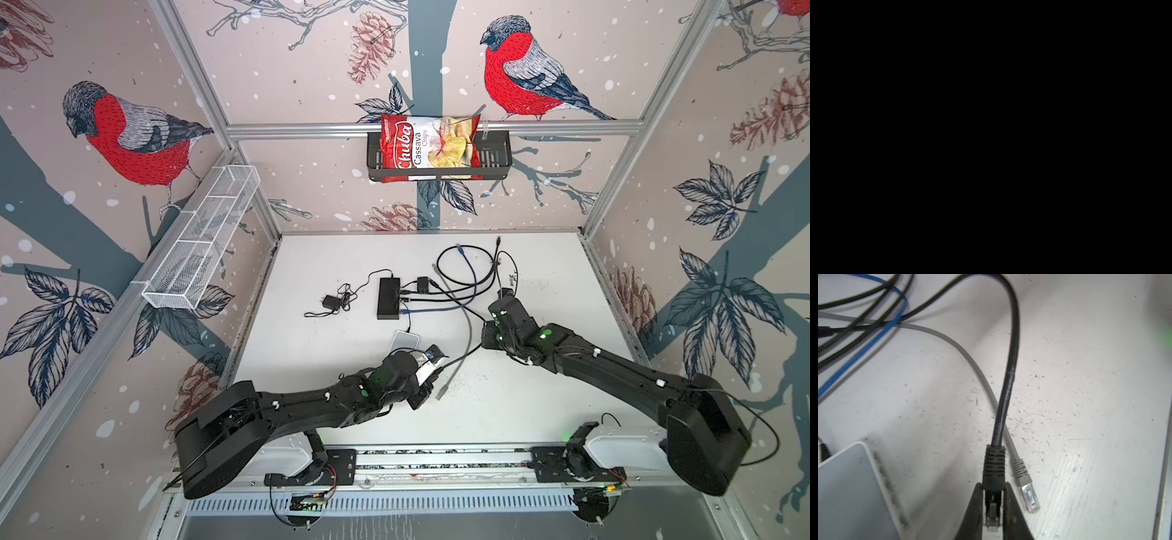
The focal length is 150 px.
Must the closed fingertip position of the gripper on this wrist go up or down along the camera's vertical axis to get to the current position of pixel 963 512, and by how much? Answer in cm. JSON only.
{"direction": "down", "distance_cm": 4.3}

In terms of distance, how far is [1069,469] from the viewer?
15.9 cm

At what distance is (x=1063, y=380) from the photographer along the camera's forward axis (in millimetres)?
202

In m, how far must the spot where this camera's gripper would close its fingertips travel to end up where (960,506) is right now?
0.068

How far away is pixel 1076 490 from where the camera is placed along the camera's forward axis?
0.152 m

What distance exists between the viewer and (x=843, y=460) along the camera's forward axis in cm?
13.4

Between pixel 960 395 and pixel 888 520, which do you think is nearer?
pixel 888 520

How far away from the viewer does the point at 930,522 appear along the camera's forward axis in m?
0.137

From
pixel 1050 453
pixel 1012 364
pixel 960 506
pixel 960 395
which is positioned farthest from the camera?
pixel 960 395

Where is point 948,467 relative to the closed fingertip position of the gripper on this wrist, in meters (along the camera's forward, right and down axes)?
(0.060, -0.046, 0.009)

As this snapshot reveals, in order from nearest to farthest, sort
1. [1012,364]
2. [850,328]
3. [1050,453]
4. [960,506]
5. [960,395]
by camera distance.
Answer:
1. [1012,364]
2. [960,506]
3. [1050,453]
4. [960,395]
5. [850,328]

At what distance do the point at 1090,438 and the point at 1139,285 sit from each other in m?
0.338

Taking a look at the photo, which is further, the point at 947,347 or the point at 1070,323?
the point at 1070,323

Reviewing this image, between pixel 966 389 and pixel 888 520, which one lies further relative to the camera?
pixel 966 389

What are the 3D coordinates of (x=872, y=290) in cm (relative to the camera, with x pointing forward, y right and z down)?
(24.2, -20.6, -18.2)

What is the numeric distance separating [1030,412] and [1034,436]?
0.027 meters

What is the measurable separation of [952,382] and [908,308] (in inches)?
6.51

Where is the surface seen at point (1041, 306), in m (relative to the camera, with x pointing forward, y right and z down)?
(0.262, 0.082, -0.166)

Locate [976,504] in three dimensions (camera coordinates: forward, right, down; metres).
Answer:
(0.075, -0.009, 0.045)

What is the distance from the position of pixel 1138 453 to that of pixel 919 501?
0.770 ft

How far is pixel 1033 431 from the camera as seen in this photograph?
0.174m

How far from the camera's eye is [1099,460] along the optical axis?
164mm

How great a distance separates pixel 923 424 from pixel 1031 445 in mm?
124

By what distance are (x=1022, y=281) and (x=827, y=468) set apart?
380 millimetres

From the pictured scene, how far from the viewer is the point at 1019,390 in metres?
0.194

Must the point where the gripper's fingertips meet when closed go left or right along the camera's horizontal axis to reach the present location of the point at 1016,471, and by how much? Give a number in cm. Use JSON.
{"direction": "right", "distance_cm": 2.5}

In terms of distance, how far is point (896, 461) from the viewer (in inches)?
6.11
